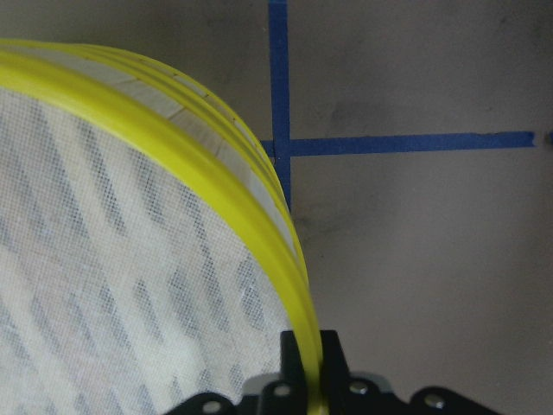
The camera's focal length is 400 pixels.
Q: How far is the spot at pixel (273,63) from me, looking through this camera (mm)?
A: approx. 217mm
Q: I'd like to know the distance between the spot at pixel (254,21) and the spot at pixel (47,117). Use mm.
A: approx. 119mm
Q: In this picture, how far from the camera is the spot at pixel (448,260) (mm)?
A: approx. 267mm
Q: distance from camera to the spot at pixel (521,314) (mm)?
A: approx. 286mm
